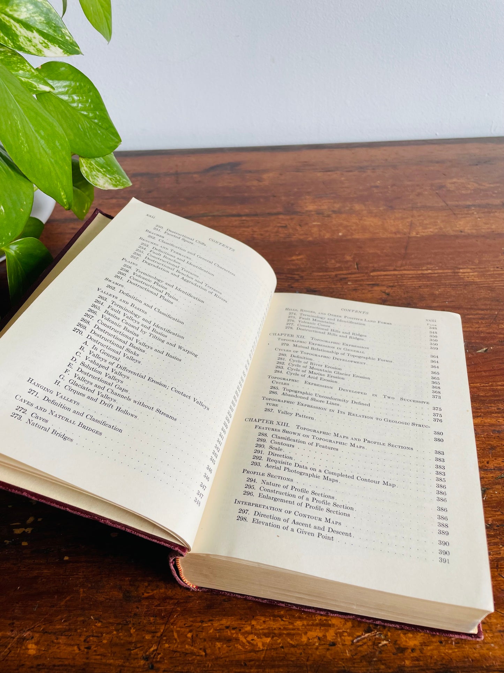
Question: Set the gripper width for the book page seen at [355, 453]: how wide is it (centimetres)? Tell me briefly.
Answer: The book page seen at [355, 453] is roughly 15.3 centimeters across.

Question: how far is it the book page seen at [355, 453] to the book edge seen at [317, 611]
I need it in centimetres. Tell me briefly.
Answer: The book page seen at [355, 453] and the book edge seen at [317, 611] are 8.7 centimeters apart.

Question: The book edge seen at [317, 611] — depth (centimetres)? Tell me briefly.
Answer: The book edge seen at [317, 611] is at a depth of 33.2 centimeters.

